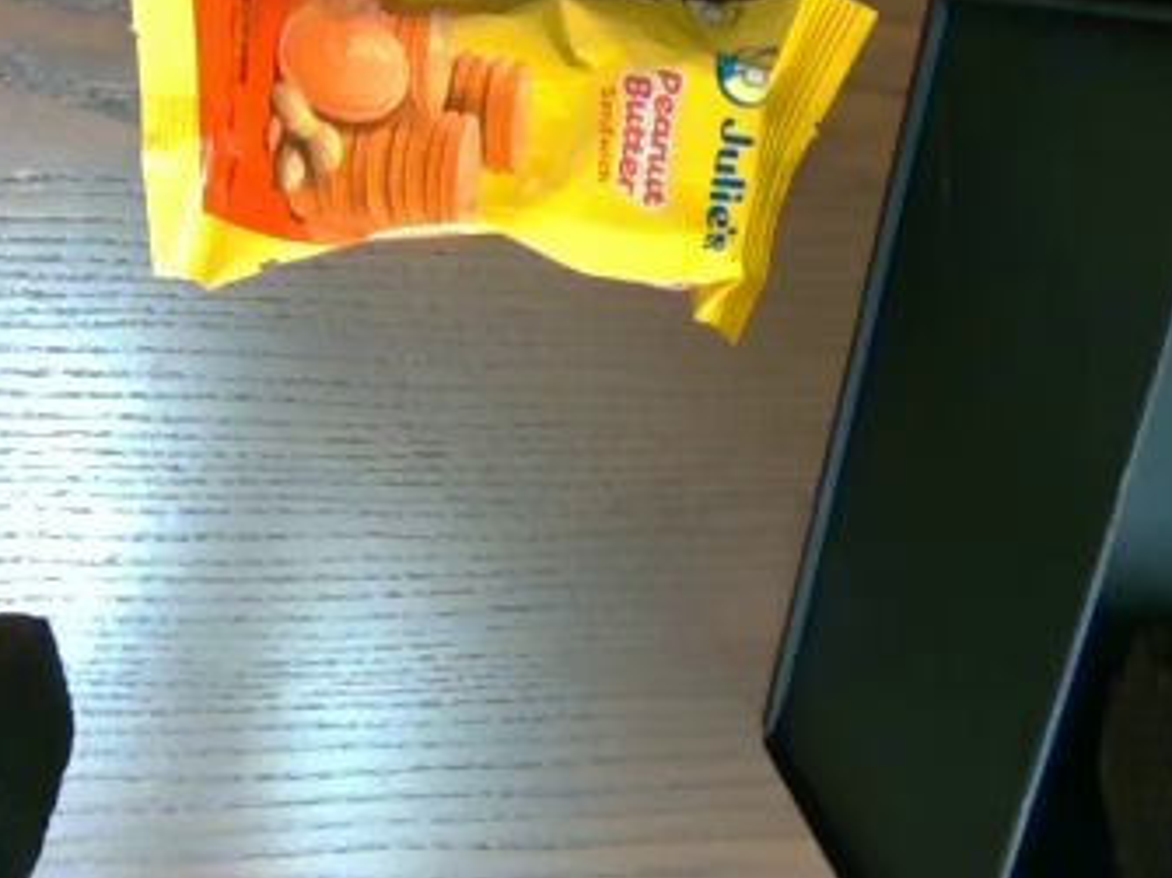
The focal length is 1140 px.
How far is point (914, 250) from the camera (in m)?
0.233
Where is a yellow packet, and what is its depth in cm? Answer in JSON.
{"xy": [386, 99], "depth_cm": 18.0}
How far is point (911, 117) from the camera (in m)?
0.234
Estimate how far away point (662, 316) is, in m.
0.237
